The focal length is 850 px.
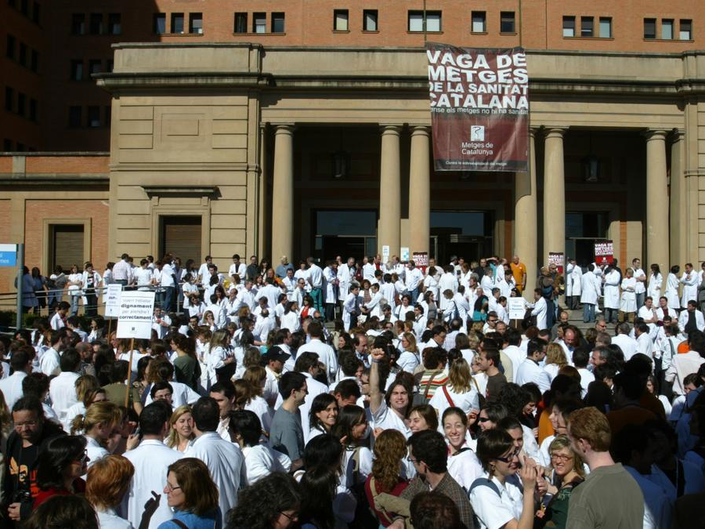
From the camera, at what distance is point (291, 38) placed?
43.0 metres

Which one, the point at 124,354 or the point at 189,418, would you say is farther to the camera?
the point at 124,354

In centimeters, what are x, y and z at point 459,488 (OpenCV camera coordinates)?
(72, 151, 568)

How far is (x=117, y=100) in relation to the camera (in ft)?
102

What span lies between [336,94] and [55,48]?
952 inches

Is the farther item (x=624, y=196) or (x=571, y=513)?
(x=624, y=196)

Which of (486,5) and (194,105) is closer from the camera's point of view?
(194,105)

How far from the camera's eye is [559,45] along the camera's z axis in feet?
138

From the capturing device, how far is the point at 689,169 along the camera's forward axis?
101 ft

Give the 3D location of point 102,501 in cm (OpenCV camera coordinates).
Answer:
(-160, 151, 548)

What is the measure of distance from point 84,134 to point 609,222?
29.5 m

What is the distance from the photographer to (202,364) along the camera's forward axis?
13437 millimetres

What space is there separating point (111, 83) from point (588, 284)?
59.3 feet

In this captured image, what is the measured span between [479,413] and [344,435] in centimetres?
158

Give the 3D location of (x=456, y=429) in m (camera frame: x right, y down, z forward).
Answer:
(0.83, 1.32, 6.76)

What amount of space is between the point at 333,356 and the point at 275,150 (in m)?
19.8

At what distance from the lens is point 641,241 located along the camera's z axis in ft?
114

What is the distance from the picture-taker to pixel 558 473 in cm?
613

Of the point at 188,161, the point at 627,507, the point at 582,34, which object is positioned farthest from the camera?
the point at 582,34

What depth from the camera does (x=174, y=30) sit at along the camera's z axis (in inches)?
1791

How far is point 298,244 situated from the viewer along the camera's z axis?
34977mm

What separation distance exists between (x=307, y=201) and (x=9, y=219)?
477 inches

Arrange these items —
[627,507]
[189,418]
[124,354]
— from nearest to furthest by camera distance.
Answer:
[627,507] < [189,418] < [124,354]
